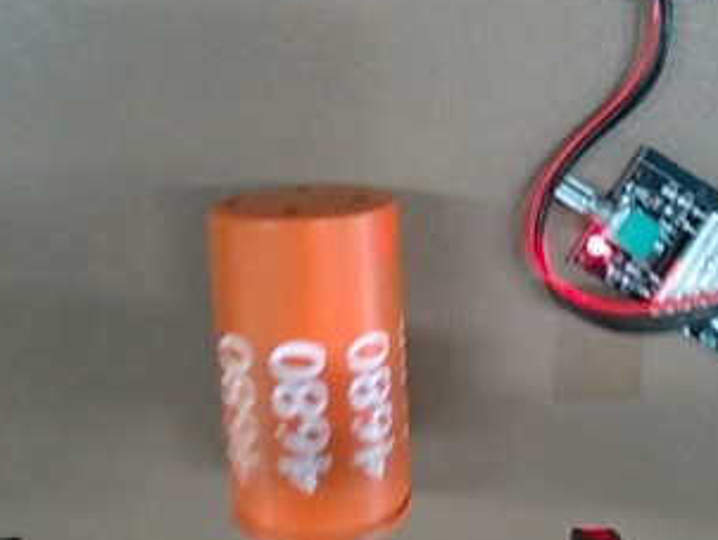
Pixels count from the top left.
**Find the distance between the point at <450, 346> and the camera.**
~0.250 m.

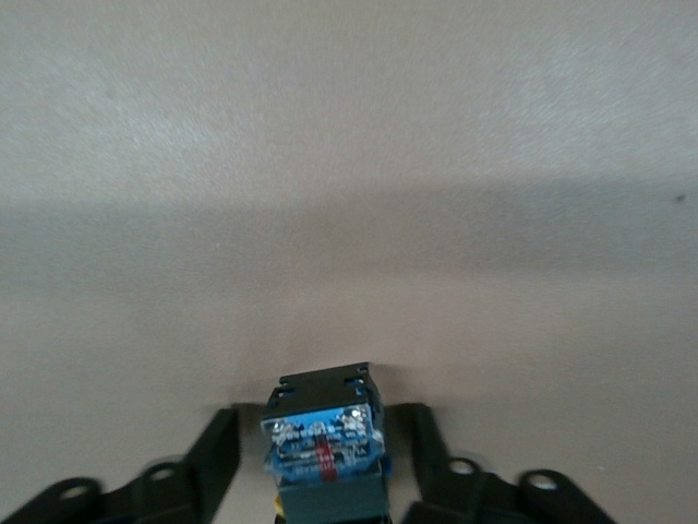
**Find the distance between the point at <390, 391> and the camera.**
~0.147 m.

